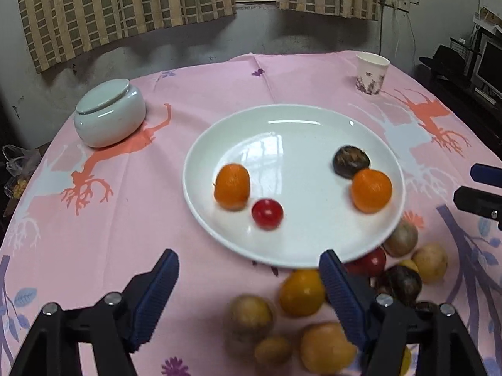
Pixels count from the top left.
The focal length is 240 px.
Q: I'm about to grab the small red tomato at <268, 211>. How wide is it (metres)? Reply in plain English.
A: The breadth of the small red tomato at <268, 211> is about 0.030 metres.
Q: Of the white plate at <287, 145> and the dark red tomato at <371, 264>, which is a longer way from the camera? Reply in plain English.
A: Of the two, the white plate at <287, 145> and the dark red tomato at <371, 264>, the farther is the white plate.
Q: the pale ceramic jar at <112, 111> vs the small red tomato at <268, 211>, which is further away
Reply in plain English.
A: Given the pale ceramic jar at <112, 111> and the small red tomato at <268, 211>, the farther one from the lens is the pale ceramic jar.
